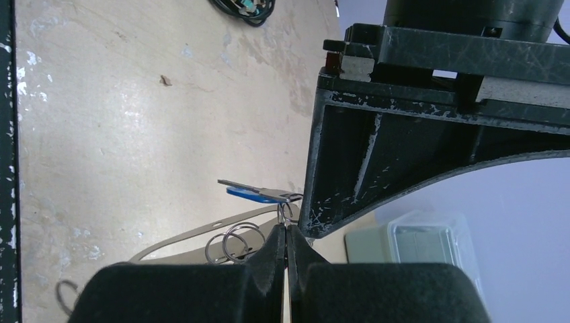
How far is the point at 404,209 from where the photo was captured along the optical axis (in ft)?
2.49

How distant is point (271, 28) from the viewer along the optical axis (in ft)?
1.91

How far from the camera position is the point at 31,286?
0.796 ft

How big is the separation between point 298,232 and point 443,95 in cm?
6.9

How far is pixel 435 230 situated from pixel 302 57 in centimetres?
44.8

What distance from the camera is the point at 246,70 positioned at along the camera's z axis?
19.67 inches

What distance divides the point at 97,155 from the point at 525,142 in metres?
0.34

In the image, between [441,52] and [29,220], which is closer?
[441,52]

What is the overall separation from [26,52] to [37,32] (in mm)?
24

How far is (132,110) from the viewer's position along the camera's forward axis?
33.7 cm

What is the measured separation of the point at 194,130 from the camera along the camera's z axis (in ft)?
1.30

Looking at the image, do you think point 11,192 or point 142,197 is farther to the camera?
point 142,197

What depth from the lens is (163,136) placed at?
0.36 meters

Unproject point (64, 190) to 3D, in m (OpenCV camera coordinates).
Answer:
(-0.213, 0.023, 0.272)

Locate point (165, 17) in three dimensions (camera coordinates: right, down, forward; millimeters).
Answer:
(-170, -201, 395)

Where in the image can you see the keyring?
[224,245]

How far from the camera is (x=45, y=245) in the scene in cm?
25.4

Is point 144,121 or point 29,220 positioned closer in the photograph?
point 29,220
